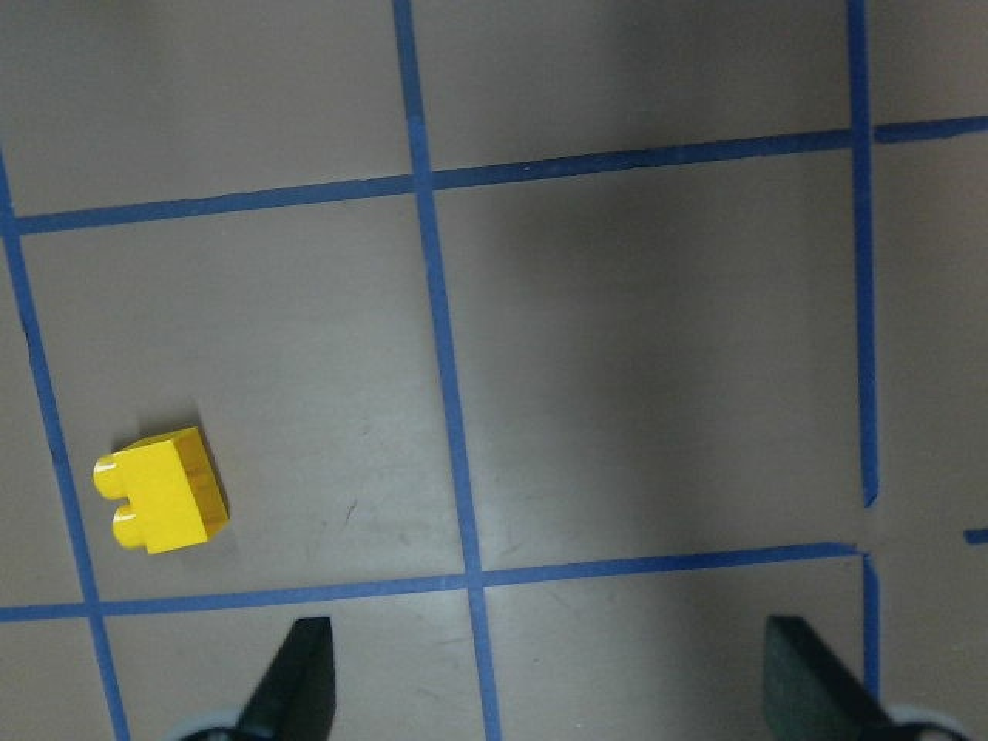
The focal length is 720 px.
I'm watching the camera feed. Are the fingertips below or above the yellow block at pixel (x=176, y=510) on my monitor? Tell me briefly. In the image, the fingertips are below the yellow block at pixel (x=176, y=510).
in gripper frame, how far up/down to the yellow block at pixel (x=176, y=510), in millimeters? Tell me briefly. You'd move 47 mm down.
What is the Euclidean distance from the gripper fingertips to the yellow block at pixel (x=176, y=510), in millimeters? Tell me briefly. The gap is 310 mm.
